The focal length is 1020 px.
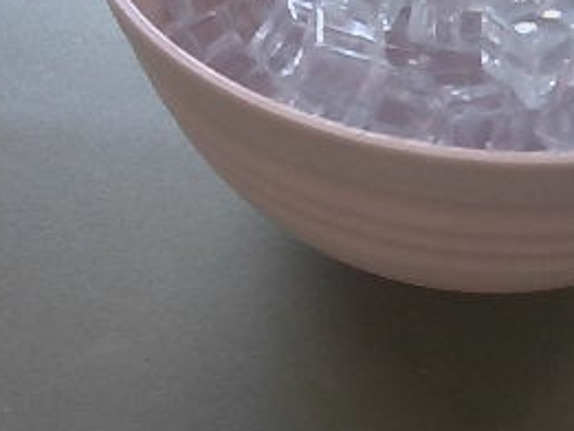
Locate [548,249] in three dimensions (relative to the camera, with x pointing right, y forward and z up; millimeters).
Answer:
(53, 202, -7)

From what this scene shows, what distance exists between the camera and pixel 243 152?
0.207 metres

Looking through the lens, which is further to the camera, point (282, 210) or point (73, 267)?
point (73, 267)

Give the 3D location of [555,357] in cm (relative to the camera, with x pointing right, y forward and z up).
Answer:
(7.5, 28.1, -4.0)

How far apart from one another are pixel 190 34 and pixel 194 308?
0.078 metres

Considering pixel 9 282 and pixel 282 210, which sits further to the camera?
pixel 9 282

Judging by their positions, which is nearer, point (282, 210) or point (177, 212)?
point (282, 210)

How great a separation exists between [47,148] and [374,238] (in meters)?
0.160

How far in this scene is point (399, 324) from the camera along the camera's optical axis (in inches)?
11.42

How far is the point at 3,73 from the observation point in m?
0.358

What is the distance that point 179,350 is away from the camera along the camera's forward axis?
28.7 cm

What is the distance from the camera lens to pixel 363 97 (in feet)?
0.850

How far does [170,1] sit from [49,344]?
100 mm

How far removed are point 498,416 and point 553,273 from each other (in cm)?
7.0

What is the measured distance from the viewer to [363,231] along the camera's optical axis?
0.210 meters

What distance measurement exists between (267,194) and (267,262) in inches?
3.52

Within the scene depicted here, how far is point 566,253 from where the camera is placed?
203 millimetres

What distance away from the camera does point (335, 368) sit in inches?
11.10

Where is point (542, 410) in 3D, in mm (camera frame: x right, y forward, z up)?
(69, 271, -53)

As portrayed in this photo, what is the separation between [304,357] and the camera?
28.5 cm

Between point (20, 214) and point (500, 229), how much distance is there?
0.174 m
